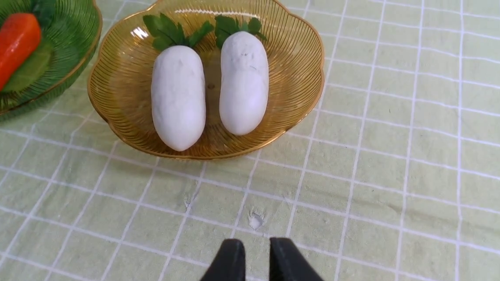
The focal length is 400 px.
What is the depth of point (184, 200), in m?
0.379
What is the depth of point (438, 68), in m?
0.456
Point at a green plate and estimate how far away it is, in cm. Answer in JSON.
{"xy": [50, 71], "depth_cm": 47.4}
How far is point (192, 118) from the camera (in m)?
0.383
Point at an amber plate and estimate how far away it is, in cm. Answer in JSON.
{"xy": [122, 71], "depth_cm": 45.1}
